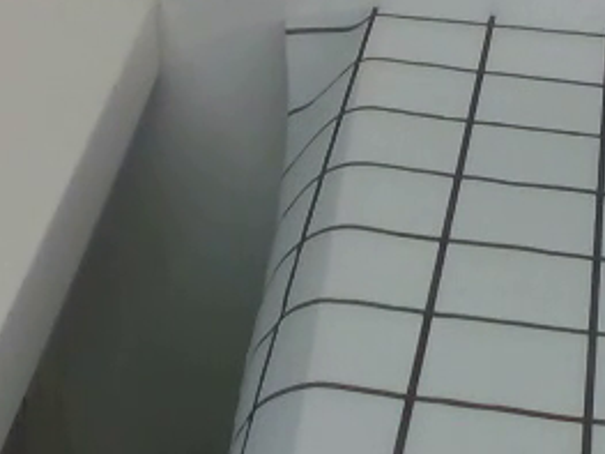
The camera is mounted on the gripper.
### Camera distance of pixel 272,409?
about 37.0 centimetres

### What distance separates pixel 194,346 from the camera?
about 66.1 centimetres

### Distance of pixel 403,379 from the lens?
about 37.3 centimetres

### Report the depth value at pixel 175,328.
about 65.7 centimetres

